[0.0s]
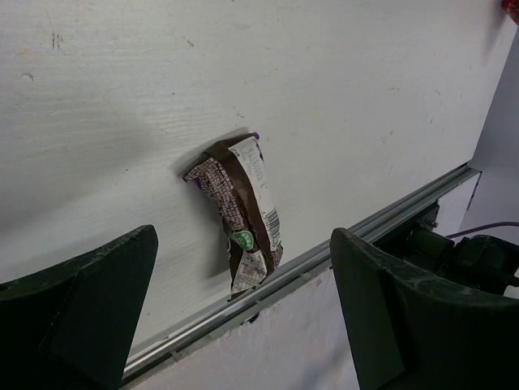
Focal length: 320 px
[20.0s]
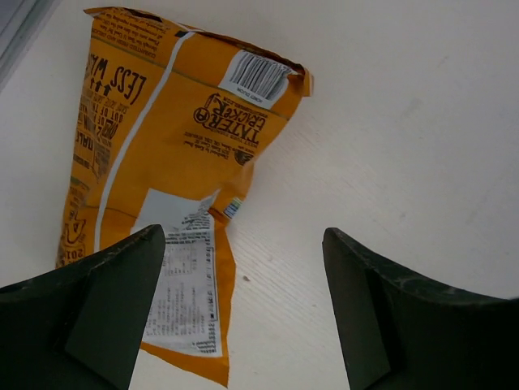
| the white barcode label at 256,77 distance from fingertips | 3.7 inches |
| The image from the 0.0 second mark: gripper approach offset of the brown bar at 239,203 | 1.7 inches |
